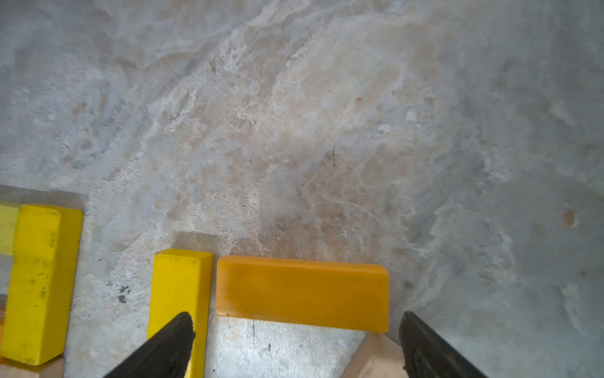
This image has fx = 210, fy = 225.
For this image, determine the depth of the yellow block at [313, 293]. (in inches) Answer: about 4.4 inches
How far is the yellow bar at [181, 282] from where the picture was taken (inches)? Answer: about 4.7 inches
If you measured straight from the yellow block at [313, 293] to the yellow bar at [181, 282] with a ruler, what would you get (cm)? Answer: about 7.5 centimetres
